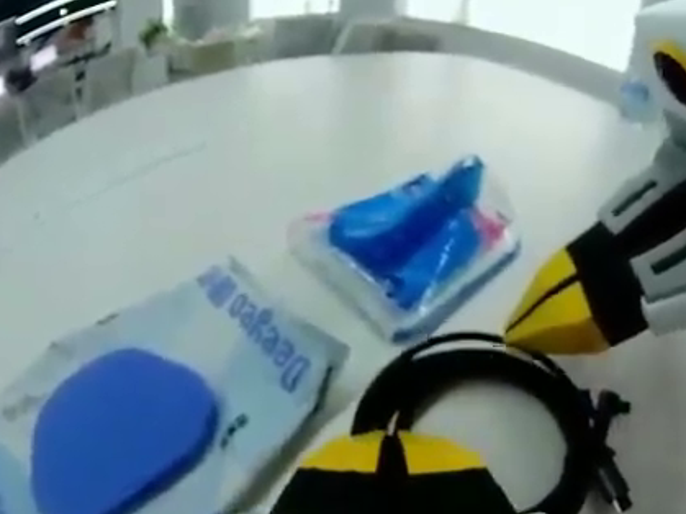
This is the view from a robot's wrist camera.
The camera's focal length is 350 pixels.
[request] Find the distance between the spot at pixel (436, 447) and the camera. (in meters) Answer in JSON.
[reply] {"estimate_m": 0.088}
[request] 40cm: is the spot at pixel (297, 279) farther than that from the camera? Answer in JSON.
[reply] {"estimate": false}
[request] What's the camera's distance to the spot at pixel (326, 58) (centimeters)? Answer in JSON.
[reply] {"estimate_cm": 101.6}
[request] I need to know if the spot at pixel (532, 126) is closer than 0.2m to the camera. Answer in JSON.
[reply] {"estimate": false}
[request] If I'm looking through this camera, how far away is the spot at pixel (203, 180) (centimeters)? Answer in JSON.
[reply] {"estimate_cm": 30.5}
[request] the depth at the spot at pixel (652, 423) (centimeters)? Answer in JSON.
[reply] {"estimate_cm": 11.2}
